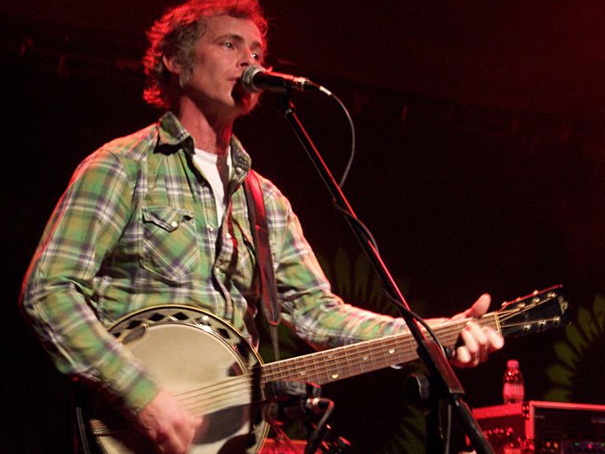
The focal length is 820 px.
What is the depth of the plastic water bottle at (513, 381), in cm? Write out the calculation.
Edge pixels: (513, 359), (513, 403)
True size across the line of sight ~ 35.6 cm
Apparent size = 403 - 359 = 44 px
Depth = focal length * true size / apparent size = 820 * 35.6 / 44 = 663.5 cm
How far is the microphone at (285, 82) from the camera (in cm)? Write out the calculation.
Edge pixels: (241, 84), (329, 91)
True size across the line of sight ~ 28.7 cm
Apparent size = sqrt((329 - 241)**2 + (91 - 84)**2) = 88 px
Depth = focal length * true size / apparent size = 820 * 28.7 / 88 = 267.4 cm
